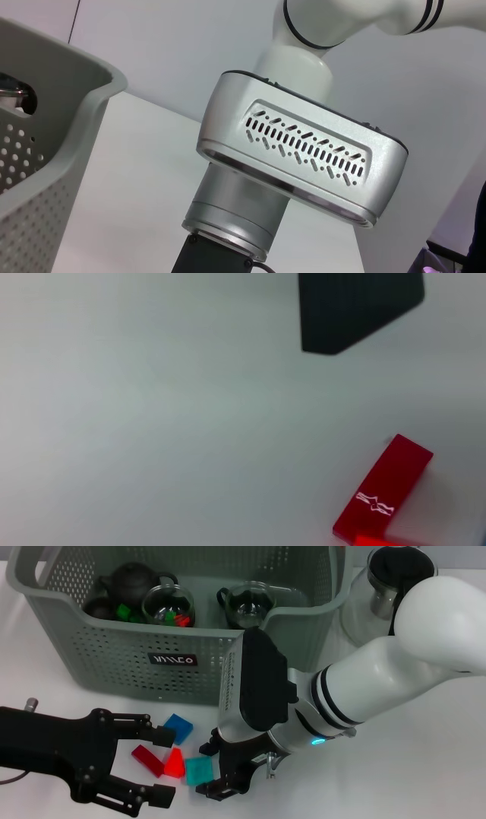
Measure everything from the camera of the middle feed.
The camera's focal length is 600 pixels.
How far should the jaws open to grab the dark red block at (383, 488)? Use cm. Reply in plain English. Close to 1.6 cm.
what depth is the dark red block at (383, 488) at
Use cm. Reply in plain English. Close to 21.9 cm.
